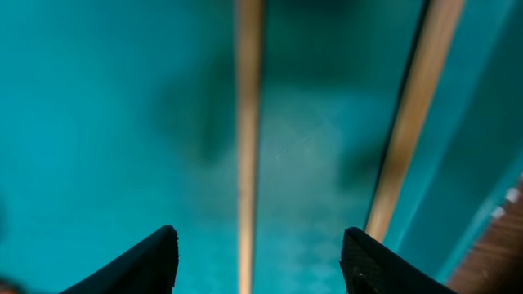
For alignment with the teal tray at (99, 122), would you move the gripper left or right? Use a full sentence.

Horizontally, the teal tray at (99, 122) is offset from the gripper to the left.

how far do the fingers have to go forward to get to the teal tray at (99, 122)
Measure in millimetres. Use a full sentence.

Projected onto the approach axis, the distance from the fingertips to the teal tray at (99, 122) comes to 29 millimetres.

